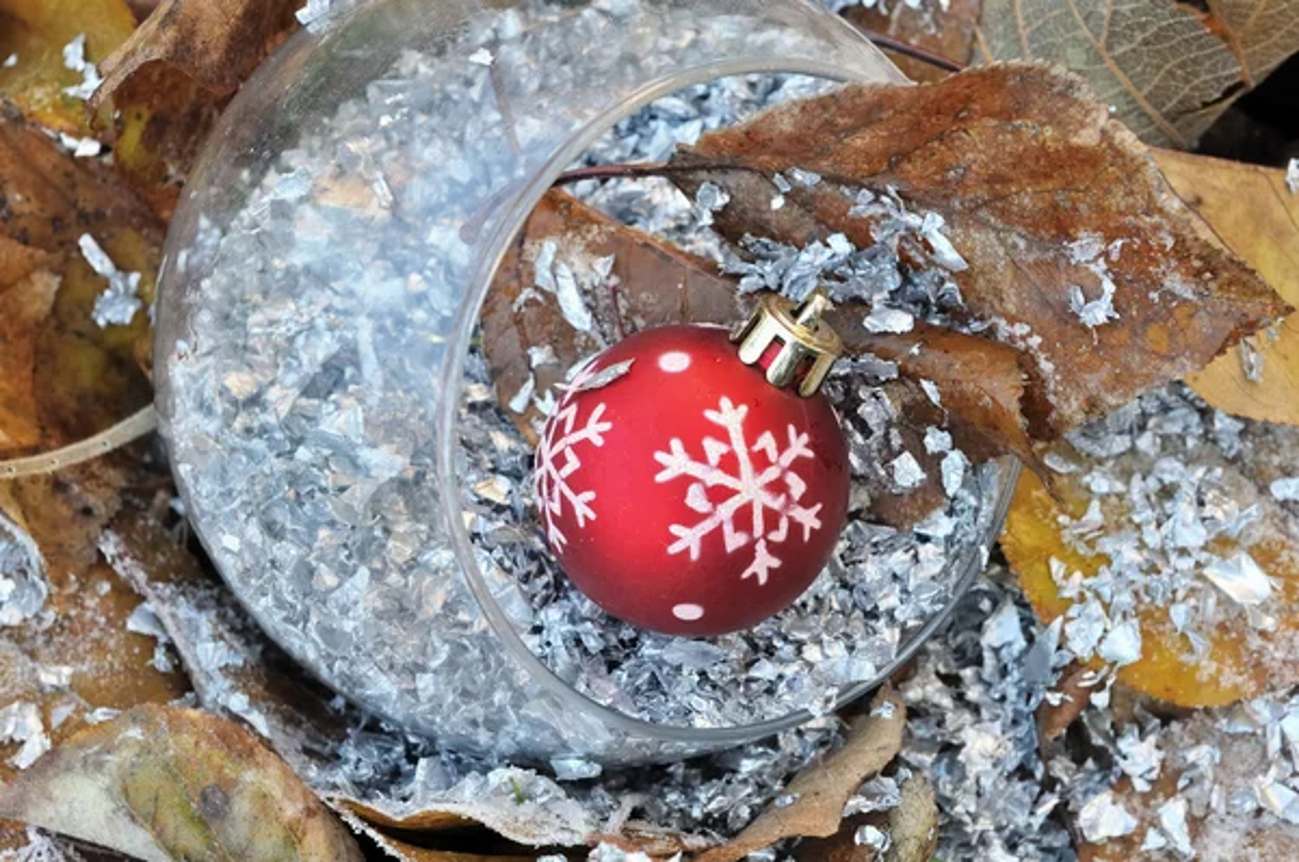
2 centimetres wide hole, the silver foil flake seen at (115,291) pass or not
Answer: Yes.
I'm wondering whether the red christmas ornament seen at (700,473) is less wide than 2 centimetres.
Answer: No.
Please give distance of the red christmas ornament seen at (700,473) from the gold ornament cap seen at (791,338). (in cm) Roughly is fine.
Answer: Roughly 2 centimetres.
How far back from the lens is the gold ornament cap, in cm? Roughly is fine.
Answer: Roughly 28 centimetres.
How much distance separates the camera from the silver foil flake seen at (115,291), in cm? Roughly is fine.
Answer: Roughly 35 centimetres.
